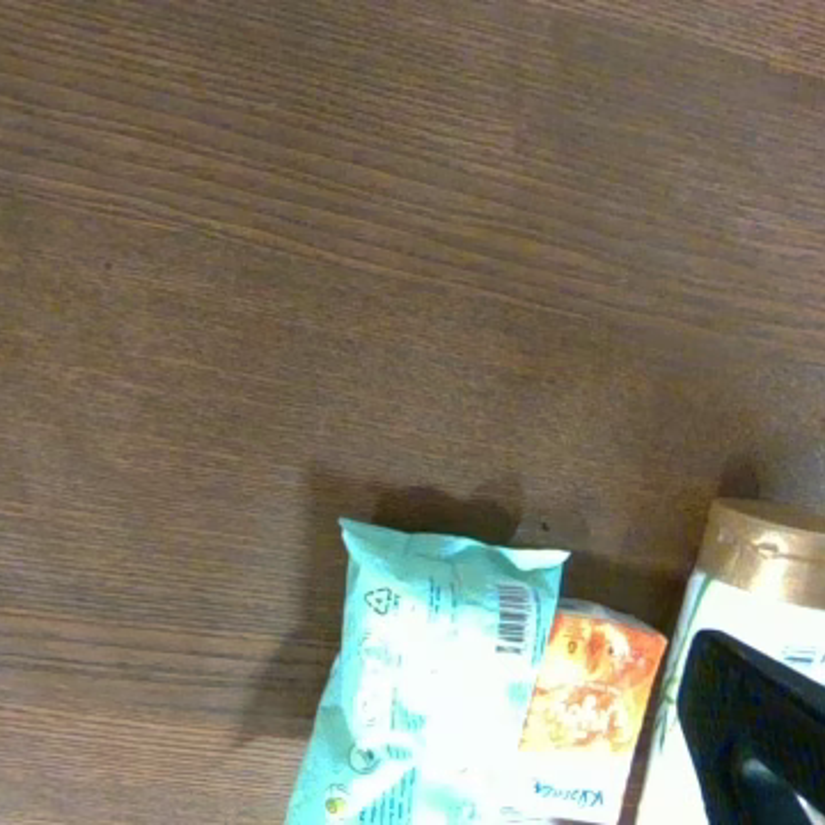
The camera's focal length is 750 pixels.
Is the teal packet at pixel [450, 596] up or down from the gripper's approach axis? Down.
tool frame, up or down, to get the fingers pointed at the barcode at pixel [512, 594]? Down.
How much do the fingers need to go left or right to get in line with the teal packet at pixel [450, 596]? Right: 4.4 cm.
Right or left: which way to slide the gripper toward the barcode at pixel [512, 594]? Right.
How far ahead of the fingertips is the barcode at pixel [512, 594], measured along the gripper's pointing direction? 13.0 cm.
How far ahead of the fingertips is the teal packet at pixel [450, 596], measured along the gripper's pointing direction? 12.5 cm.
